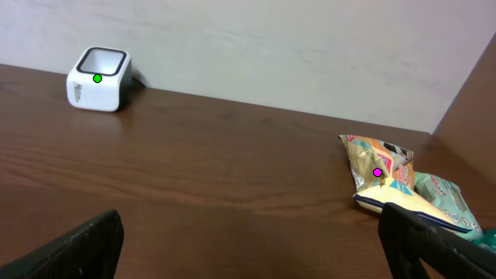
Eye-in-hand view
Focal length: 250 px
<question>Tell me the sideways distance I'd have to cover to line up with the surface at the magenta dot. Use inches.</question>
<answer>Right by 7.5 inches.</answer>
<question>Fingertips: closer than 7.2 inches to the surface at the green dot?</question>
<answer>No.</answer>
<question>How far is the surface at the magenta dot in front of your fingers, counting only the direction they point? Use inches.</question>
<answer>9.5 inches.</answer>
